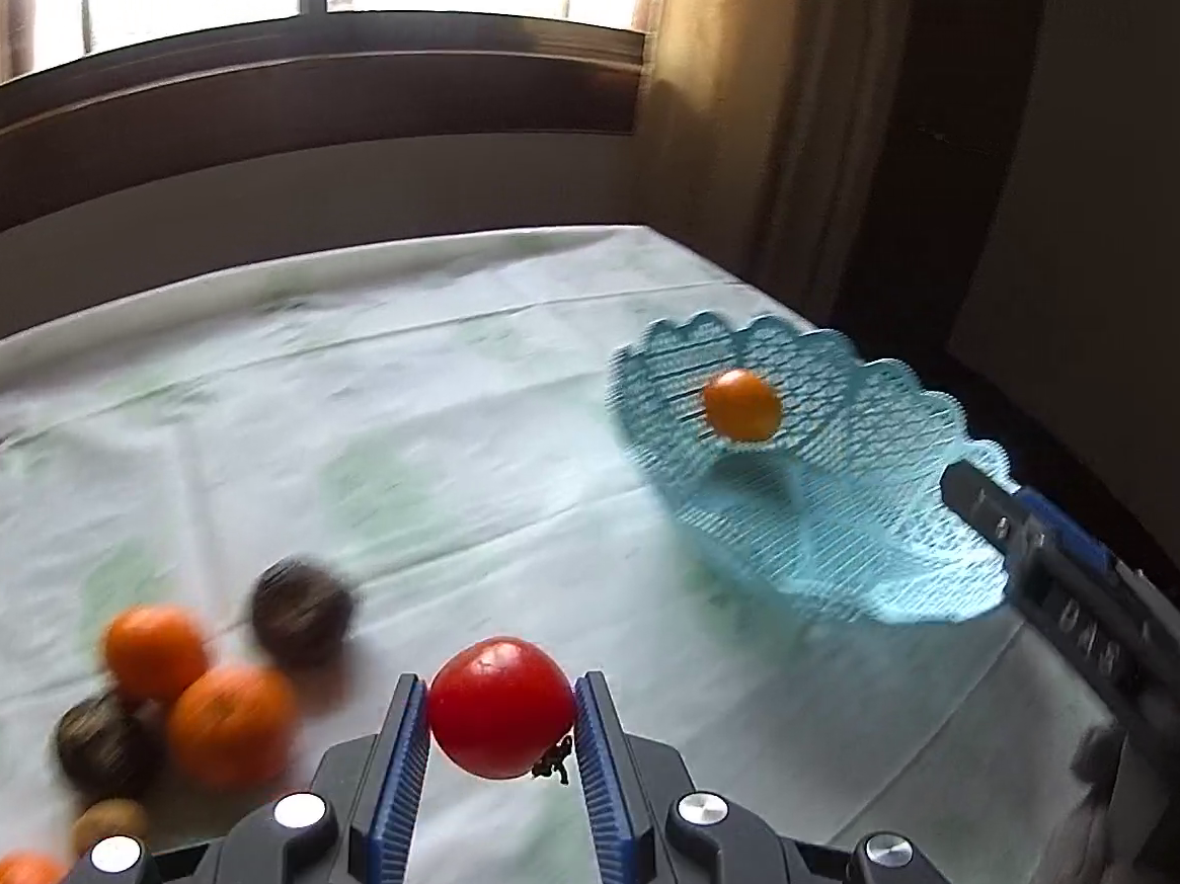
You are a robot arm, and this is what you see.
Along the camera's depth axis, the dark brown fruit seen at x=302, y=607 relative to the small red tomato seen at x=498, y=703 is farther.
The small red tomato seen at x=498, y=703, as compared with the light-blue lattice basket seen at x=831, y=515, is found further to the left in the image.
The dark brown fruit seen at x=302, y=607, when compared with the small red tomato seen at x=498, y=703 in the photo, sits on the left.
depth from camera, the small red tomato seen at x=498, y=703 vs the light-blue lattice basket seen at x=831, y=515: closer
